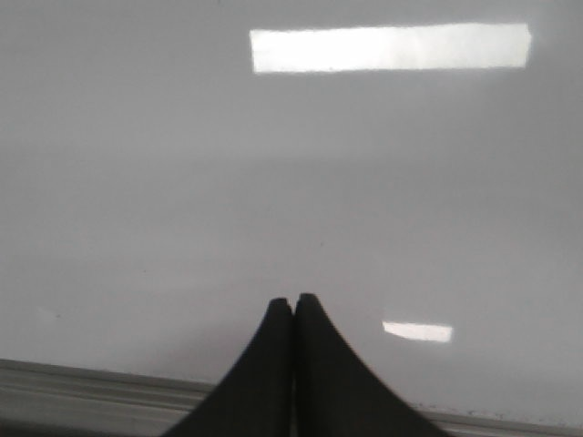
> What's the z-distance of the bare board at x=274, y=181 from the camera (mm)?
157 mm
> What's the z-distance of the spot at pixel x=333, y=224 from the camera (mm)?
153 mm
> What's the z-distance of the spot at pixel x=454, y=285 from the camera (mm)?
147 mm
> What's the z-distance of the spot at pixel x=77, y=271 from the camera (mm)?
162 mm
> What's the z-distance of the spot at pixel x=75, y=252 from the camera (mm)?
163 mm
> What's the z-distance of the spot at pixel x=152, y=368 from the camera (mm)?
152 mm
